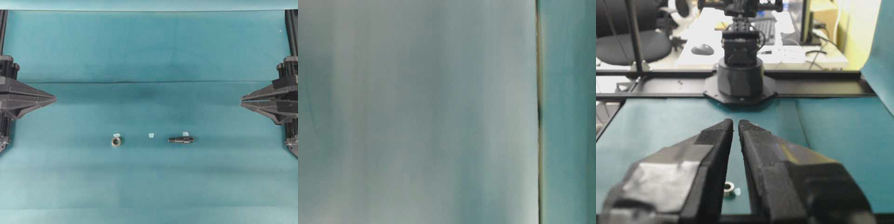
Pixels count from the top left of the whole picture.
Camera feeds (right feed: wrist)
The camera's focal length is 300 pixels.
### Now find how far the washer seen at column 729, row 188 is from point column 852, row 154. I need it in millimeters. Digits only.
263

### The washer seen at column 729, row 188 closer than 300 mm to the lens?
No

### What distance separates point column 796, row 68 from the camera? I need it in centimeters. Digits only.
107.7

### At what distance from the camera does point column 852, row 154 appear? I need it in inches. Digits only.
23.9

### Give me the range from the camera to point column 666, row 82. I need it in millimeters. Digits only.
899

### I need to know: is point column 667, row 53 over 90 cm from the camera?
Yes

